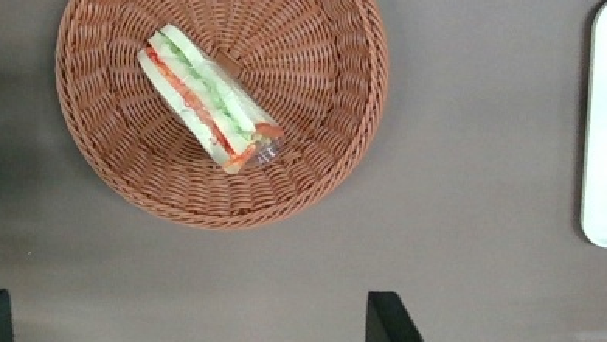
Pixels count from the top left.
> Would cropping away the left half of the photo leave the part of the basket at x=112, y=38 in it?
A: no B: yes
A
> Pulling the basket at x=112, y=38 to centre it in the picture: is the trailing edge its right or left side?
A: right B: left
B
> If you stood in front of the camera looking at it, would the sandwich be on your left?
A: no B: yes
A
